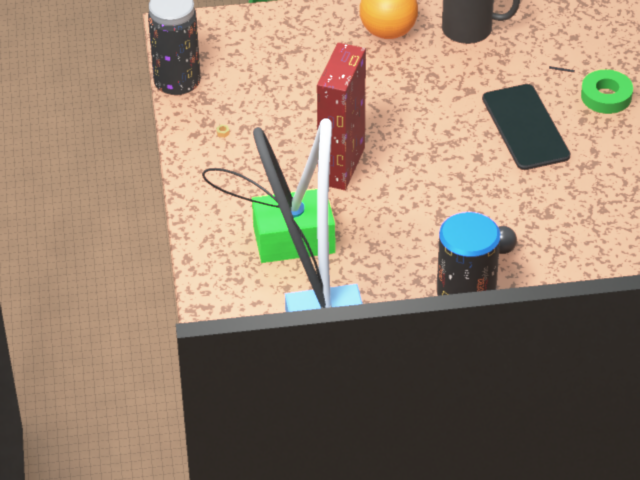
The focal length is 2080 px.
* **the jar at [174, 46] distance from the phone at [526, 127] (m):** 0.48
* **larger camera distance pixel [19, 296] or the jar at [174, 46]:** pixel [19, 296]
* **greater camera distance (pixel [563, 406], pixel [398, 135]):** pixel [398, 135]
* **measured depth of the phone at [526, 127] (m):** 2.78
